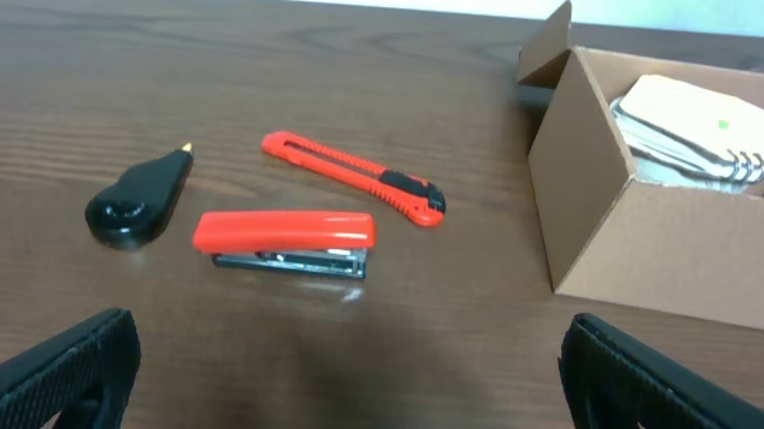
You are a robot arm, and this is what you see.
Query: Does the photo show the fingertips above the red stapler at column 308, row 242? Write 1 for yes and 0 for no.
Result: 0
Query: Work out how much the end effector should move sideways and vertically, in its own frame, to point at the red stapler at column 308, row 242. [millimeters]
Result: left: 22, down: 73
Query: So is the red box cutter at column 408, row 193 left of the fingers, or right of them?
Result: right
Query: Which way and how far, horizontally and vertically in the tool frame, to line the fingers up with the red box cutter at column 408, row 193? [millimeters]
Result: right: 42, down: 80
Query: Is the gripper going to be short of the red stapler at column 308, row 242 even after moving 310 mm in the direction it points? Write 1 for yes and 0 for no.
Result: 0
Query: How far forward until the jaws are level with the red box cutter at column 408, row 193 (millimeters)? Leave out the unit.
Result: 211
